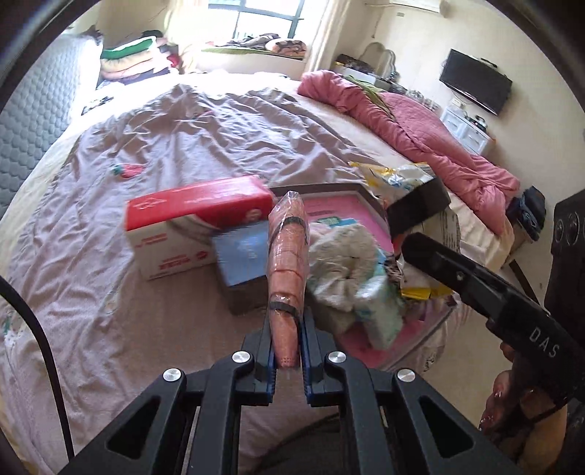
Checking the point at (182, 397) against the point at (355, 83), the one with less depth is the point at (182, 397).
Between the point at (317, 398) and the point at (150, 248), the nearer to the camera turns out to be the point at (317, 398).
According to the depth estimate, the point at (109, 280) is nine inches from the camera.
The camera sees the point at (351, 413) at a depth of two inches.
